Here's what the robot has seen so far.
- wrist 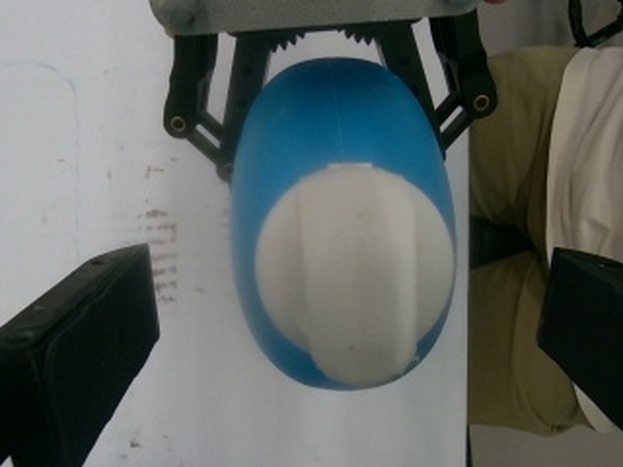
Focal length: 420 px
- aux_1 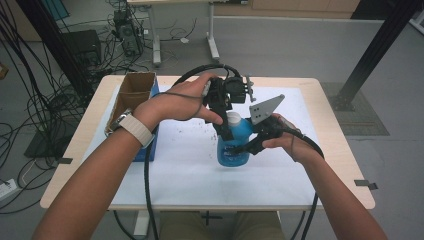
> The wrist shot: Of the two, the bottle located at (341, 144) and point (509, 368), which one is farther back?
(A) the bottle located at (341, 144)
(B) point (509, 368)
(B) point (509, 368)
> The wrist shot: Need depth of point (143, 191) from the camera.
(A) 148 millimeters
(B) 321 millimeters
(B) 321 millimeters
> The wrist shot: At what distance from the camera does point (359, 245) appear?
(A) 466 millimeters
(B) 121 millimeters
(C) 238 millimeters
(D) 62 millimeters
(D) 62 millimeters
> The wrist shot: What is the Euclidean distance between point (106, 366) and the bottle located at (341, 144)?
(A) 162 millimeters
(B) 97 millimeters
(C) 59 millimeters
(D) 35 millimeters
(C) 59 millimeters
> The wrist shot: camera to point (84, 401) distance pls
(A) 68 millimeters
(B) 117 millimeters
(A) 68 millimeters
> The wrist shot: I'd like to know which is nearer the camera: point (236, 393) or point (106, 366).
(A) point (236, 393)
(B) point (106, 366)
(B) point (106, 366)
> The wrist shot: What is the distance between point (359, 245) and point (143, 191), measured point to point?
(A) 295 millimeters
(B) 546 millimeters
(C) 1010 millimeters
(A) 295 millimeters
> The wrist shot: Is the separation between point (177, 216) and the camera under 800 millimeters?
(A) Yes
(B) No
(A) Yes
